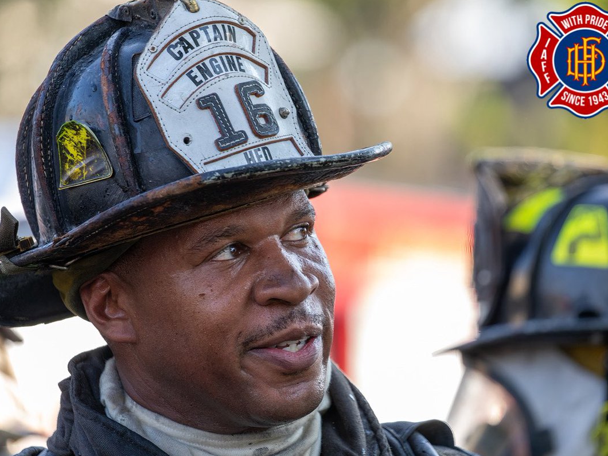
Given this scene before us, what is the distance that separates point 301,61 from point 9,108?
42.8ft

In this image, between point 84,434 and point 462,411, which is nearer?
point 84,434

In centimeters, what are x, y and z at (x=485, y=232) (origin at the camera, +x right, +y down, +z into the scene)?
(92, 2, 951)

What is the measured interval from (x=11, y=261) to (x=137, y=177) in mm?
527

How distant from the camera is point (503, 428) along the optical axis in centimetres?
875

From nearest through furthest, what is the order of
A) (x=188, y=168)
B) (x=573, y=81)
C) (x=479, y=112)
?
(x=188, y=168) → (x=573, y=81) → (x=479, y=112)

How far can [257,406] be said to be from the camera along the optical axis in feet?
15.2

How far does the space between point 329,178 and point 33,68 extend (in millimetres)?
34419

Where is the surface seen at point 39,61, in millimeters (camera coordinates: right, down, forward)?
(-5522, -3490, 39203)

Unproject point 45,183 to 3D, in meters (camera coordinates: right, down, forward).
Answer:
(-0.68, -0.12, 4.90)

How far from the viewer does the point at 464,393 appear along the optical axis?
9365mm

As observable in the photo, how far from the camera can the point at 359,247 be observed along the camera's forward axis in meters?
18.2

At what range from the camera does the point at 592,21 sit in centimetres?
734

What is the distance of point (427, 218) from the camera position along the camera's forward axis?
1973 cm

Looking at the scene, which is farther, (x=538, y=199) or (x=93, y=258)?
(x=538, y=199)

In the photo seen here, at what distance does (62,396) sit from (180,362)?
21.8 inches

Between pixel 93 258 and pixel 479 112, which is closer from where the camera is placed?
pixel 93 258

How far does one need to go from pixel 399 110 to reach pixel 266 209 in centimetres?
4768

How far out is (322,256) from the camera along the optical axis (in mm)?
5062

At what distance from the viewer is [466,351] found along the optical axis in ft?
30.3

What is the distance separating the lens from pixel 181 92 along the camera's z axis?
4.68 metres

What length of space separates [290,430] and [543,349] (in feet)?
12.7

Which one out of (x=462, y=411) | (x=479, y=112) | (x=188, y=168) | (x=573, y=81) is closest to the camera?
(x=188, y=168)
